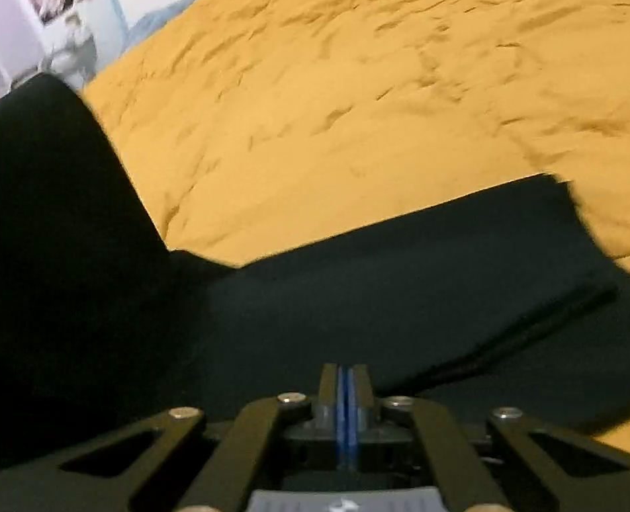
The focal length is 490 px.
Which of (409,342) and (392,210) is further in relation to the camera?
(392,210)

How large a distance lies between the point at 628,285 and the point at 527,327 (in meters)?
0.058

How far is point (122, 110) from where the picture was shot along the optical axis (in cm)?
111.2

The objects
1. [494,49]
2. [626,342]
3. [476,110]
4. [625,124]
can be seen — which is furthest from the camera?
[494,49]

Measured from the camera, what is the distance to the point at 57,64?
5.763 ft

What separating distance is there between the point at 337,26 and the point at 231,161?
56.1 cm

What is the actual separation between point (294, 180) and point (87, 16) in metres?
2.063

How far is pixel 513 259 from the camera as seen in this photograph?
24.1 cm

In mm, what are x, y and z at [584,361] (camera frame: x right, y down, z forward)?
(111, 44, 180)

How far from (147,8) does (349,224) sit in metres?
1.919

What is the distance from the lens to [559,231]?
0.815 ft

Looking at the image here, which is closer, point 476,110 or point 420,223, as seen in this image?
point 420,223

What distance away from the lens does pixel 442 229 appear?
29.1cm

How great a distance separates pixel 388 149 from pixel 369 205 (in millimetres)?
86

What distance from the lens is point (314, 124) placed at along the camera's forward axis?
1.846 ft

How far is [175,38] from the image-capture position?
4.240ft

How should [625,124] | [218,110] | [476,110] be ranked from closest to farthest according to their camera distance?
[625,124] → [476,110] → [218,110]

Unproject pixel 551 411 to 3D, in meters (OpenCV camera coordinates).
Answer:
(0.090, 0.060, 0.169)

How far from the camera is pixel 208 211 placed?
19.39 inches

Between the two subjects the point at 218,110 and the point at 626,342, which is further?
the point at 218,110

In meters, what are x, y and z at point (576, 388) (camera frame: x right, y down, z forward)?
(0.104, 0.053, 0.173)

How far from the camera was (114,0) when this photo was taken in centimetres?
182.7

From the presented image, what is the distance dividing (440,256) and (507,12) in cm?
61.3
